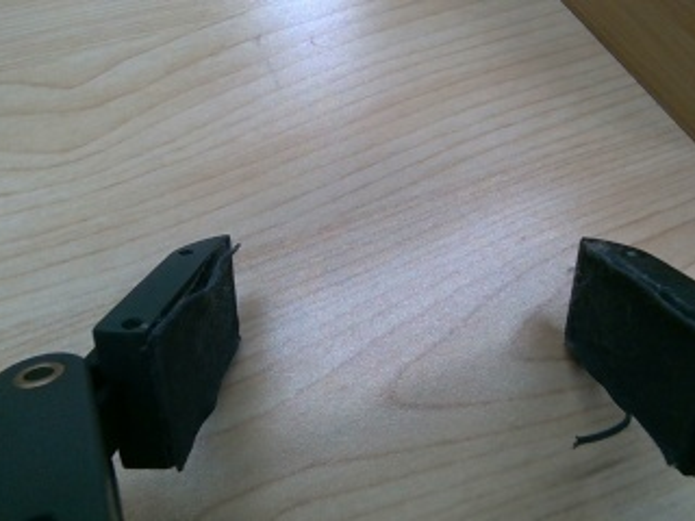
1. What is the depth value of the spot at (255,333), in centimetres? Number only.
10.4
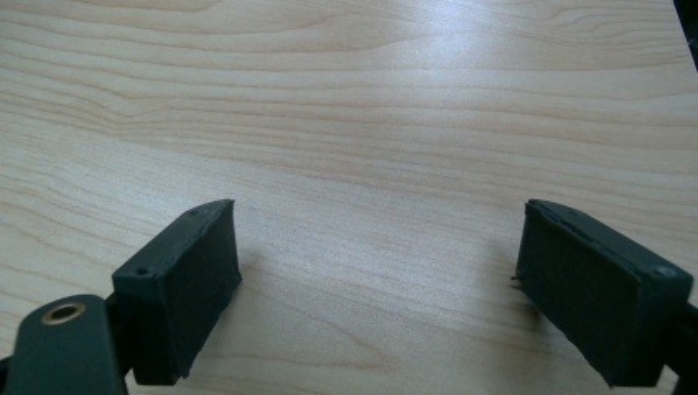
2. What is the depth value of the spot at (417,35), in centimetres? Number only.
15.4
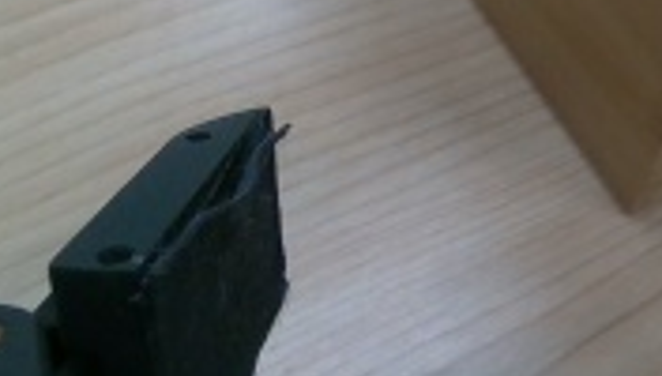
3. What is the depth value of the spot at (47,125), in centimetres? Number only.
16.7
